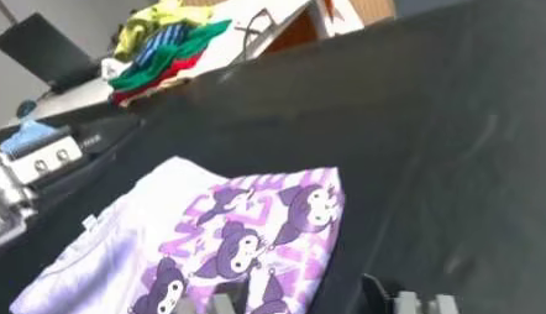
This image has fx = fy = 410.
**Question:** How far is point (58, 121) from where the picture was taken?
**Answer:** 1.125 metres, roughly.

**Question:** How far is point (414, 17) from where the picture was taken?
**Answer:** 0.531 metres, roughly.

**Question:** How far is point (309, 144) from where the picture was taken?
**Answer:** 0.412 metres, roughly.

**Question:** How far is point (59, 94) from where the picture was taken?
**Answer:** 1.583 metres, roughly.

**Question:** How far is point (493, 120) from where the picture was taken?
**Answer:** 0.310 metres, roughly.

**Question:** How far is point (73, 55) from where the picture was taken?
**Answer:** 1.416 metres, roughly.

